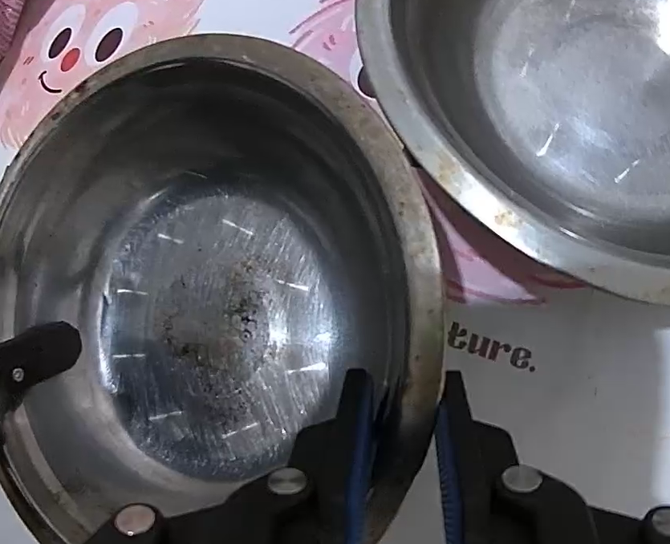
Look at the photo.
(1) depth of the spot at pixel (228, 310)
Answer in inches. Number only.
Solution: 7.0
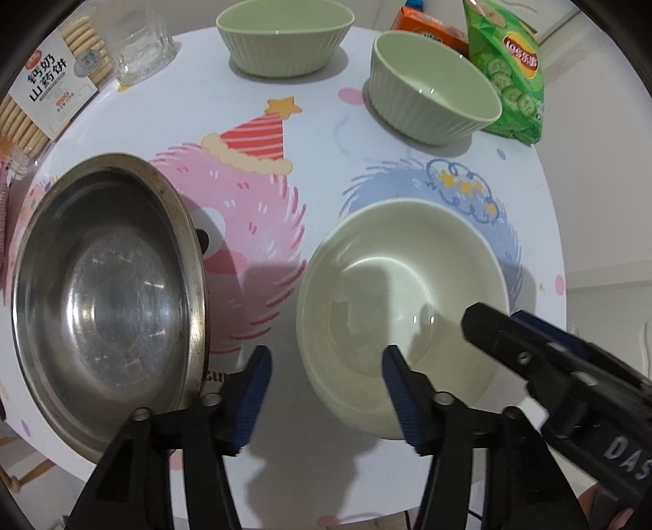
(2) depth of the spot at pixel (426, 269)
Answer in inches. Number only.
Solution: 6.0
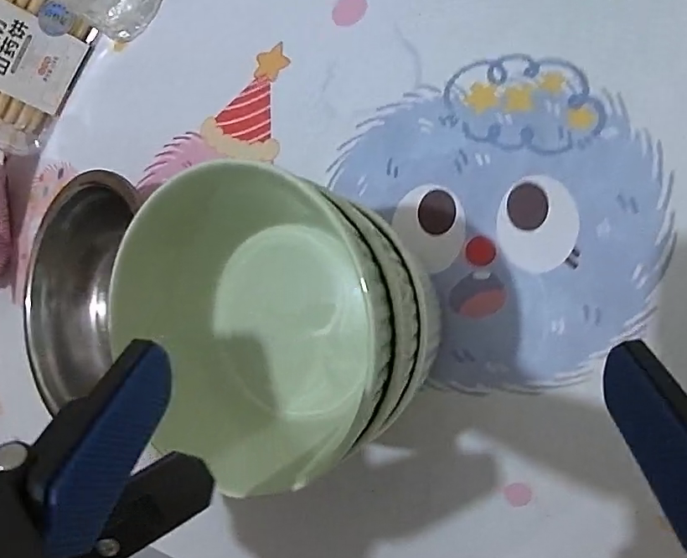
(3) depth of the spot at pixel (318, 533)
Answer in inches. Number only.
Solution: 10.9
